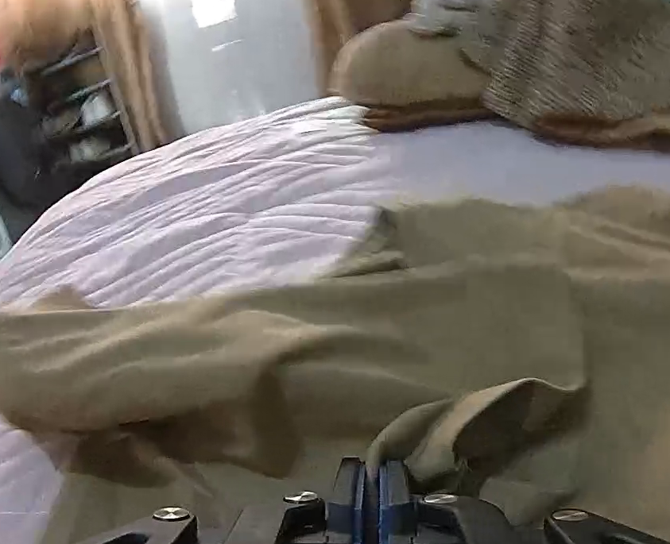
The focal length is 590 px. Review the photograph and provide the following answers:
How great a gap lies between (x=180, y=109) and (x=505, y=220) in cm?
296.7

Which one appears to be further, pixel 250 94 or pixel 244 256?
pixel 250 94

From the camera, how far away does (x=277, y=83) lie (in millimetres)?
2938

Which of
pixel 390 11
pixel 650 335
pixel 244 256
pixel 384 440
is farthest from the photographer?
pixel 390 11

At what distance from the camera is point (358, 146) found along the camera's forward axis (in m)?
0.515

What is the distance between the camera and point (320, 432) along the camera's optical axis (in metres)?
0.173

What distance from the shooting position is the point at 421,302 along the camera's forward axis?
203 millimetres

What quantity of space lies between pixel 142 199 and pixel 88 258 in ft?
0.400

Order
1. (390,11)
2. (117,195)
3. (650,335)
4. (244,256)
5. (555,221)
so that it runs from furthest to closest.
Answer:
(390,11) → (117,195) → (244,256) → (555,221) → (650,335)

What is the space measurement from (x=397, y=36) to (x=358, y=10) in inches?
94.12

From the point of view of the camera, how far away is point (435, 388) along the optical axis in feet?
0.561

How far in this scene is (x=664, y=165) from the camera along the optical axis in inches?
14.10

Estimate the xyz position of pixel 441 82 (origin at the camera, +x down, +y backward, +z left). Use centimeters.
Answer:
(-16.7, -50.0, -9.0)

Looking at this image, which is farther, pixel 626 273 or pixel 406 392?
pixel 626 273

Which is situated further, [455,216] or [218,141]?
[218,141]

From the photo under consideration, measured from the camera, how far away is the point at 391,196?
40.0 centimetres

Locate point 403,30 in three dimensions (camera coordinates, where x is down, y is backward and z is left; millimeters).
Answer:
(-226, -522, -59)

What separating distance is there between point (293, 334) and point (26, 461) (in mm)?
151

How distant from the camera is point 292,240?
0.373 m

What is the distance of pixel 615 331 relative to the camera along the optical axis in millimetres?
189

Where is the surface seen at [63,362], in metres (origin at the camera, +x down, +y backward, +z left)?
(0.028, -0.182, 0.090)

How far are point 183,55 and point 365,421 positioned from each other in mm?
3033

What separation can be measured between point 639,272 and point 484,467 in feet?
0.356
